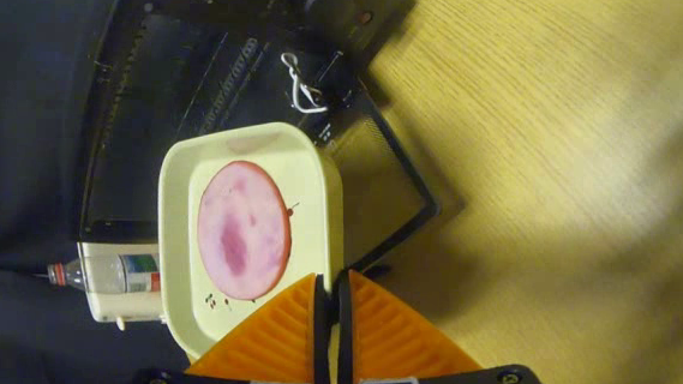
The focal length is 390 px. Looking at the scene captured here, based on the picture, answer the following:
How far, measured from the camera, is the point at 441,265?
24.5 centimetres

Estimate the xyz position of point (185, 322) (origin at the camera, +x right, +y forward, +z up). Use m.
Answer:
(-0.092, 0.211, -0.095)

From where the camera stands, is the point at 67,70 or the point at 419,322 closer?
the point at 419,322

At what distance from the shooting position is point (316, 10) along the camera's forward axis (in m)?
0.194

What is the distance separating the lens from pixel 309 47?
236 mm

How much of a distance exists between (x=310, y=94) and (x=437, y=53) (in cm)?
9.0

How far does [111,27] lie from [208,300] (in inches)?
7.11

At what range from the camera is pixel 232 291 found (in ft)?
0.638

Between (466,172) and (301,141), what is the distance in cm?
12.0

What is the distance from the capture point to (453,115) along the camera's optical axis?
0.755ft

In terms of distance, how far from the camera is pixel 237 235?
0.632 feet

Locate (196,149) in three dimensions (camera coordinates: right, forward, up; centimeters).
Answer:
(-8.0, 20.2, 2.5)

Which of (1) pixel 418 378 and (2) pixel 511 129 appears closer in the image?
(1) pixel 418 378

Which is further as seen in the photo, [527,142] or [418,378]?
[527,142]

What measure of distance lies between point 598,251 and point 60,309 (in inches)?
44.14

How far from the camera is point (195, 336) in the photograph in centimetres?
20.5

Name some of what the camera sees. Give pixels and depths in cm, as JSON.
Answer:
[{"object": "white tray", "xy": [180, 241], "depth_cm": 22.3}, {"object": "black electric oven", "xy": [228, 25], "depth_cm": 19.4}]

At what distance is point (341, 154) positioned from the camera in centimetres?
25.8
